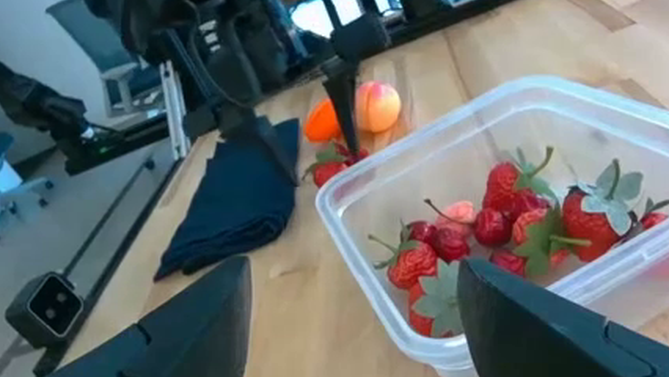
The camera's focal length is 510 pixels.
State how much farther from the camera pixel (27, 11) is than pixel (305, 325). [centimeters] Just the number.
317.8

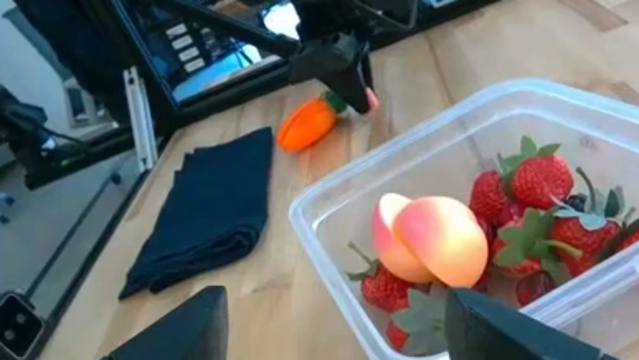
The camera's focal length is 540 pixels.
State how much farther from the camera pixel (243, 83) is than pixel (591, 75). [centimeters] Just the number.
35.2

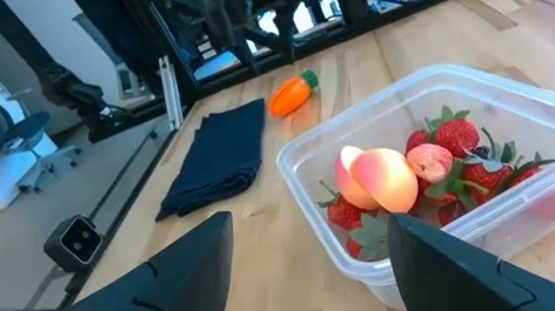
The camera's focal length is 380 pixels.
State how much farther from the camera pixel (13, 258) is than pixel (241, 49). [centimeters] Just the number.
249.2

